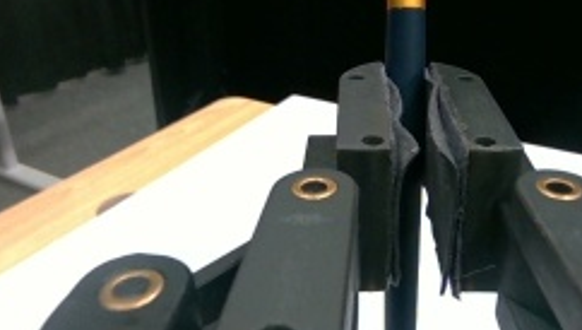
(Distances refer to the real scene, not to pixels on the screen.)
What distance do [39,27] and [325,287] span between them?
267.2 cm

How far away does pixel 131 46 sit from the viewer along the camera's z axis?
2818 millimetres

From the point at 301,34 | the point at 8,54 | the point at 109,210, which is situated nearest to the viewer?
the point at 109,210

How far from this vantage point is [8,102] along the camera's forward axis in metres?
2.425

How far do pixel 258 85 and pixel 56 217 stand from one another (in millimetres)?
971

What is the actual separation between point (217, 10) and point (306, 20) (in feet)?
0.993

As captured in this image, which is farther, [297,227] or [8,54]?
[8,54]

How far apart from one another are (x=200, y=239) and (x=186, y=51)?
1.198 metres

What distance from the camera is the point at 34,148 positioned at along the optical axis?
2.094 metres

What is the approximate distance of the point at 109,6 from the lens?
8.691ft

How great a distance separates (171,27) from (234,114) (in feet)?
3.115

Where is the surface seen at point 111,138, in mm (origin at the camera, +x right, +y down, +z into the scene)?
(-688, -107, 2161)

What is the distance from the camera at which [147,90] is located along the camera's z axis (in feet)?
8.597

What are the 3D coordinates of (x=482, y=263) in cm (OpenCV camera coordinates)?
(3.2, 1.6, 8.4)

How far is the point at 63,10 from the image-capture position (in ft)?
8.153

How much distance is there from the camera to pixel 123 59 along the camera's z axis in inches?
110.45

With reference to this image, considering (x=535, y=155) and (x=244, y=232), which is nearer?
(x=244, y=232)

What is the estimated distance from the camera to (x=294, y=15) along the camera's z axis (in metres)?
1.208

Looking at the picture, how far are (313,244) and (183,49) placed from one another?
151.9cm

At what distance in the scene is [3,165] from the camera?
1.821 m

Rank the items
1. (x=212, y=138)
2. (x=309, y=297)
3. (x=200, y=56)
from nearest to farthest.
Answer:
(x=309, y=297) < (x=212, y=138) < (x=200, y=56)

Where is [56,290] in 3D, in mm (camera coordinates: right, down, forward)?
(-147, 79, 362)

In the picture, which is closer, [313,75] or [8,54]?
[313,75]
